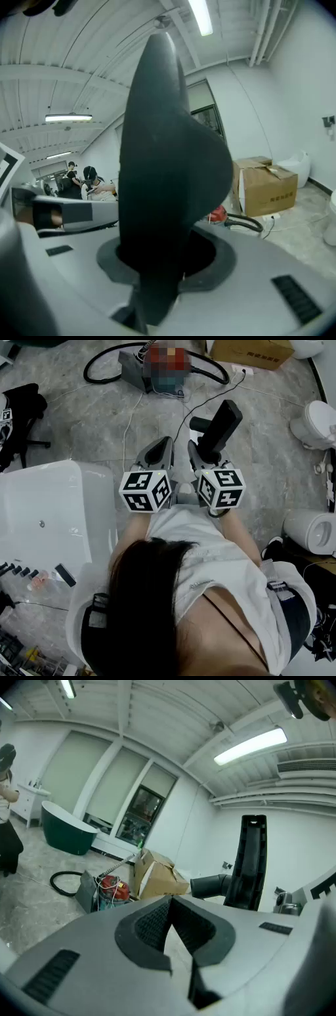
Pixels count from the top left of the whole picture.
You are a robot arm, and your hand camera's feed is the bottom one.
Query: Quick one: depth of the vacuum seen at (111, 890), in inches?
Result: 30.4 in
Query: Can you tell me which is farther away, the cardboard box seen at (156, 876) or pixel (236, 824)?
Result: Pixel (236, 824)
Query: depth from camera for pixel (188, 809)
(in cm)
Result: 247.9 cm
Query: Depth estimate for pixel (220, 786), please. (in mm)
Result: 2169 mm
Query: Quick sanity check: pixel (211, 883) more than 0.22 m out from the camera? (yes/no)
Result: No
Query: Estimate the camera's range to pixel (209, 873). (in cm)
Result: 227.1 cm
